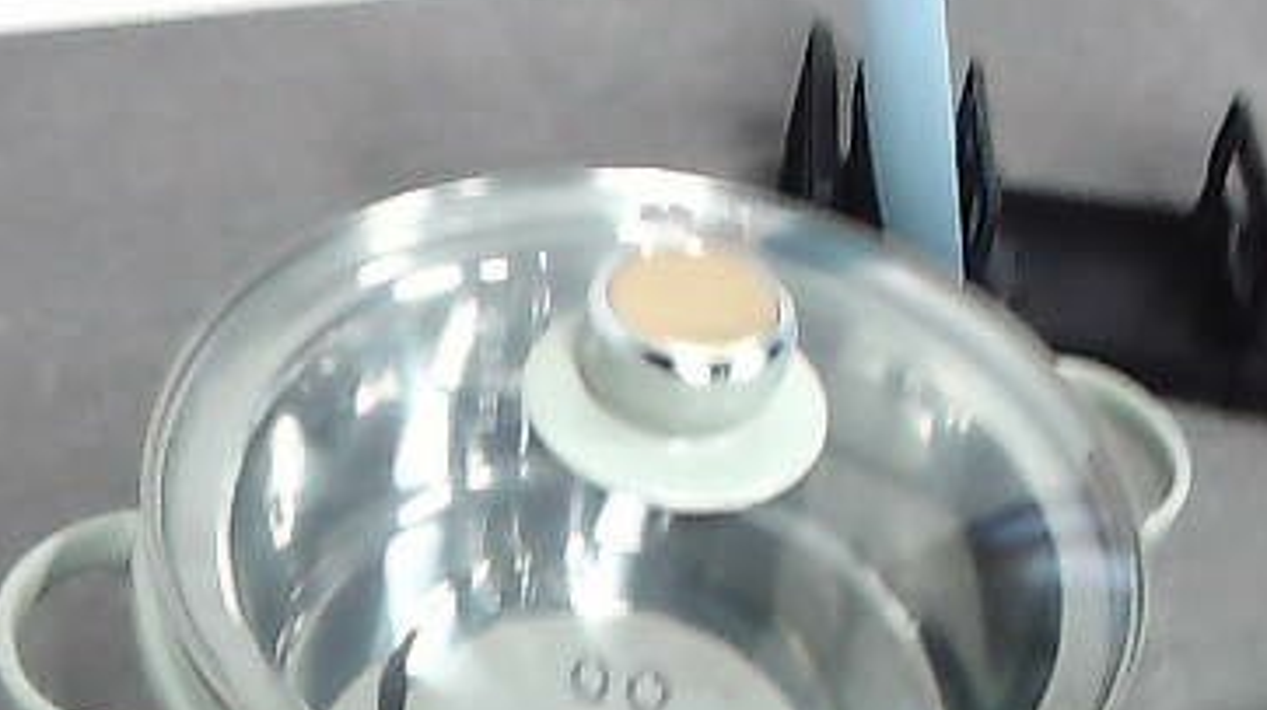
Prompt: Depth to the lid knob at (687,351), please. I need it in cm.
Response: 34.1 centimeters.

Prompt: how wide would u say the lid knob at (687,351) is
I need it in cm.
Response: 4.8 centimeters or so.

